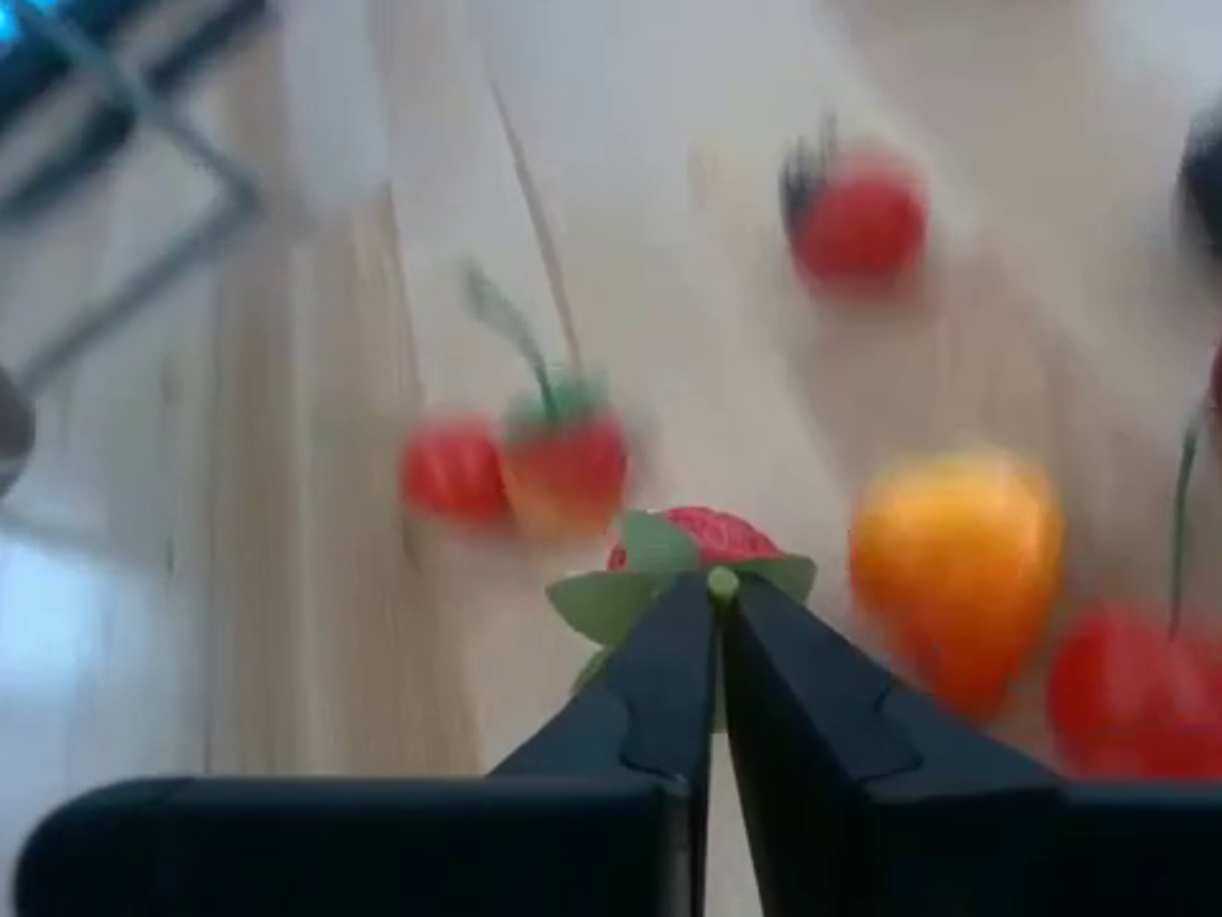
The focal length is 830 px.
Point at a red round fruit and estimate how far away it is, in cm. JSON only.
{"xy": [1151, 689], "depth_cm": 10.3}
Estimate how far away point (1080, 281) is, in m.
0.149
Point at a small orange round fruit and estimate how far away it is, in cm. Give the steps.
Pixel: (961, 523)
Edge pixels: (854, 525), (1046, 613)
Size in the image = sqrt((1046 - 854)^2 + (613 - 525)^2) = 211 px
True size: about 2.8 cm
Depth = focal length * true size / size in the image = 830 * 2.8 / 211 = 11.0 cm
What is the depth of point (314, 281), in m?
0.267
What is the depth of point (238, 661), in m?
0.207
